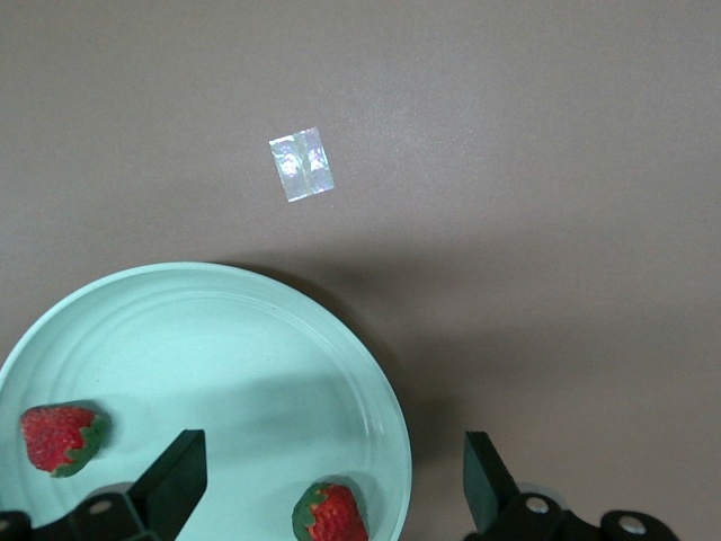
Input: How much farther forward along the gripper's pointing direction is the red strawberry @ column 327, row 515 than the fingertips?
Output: Ignoring sideways offset, the red strawberry @ column 327, row 515 is ahead of the fingertips along the tool axis by 3.6 cm.
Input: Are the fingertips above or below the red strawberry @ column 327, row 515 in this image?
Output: In the image, the fingertips are above the red strawberry @ column 327, row 515.
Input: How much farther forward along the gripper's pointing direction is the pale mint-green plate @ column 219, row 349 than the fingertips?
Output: Ignoring sideways offset, the pale mint-green plate @ column 219, row 349 is ahead of the fingertips along the tool axis by 5.5 cm.
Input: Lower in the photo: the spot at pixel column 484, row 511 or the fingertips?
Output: The spot at pixel column 484, row 511 is lower in the photo.
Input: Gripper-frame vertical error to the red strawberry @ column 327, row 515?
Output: The gripper's vertical error to the red strawberry @ column 327, row 515, expressed in its own frame, is 5.4 cm down.
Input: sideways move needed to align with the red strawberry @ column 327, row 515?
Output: In the left-right direction, the red strawberry @ column 327, row 515 is displaced from the claw by 0.7 cm left.
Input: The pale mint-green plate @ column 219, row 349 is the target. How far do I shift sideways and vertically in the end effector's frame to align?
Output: The sideways and vertical offset from the gripper's axis to the pale mint-green plate @ column 219, row 349 is 6.2 cm left and 2.0 cm up.
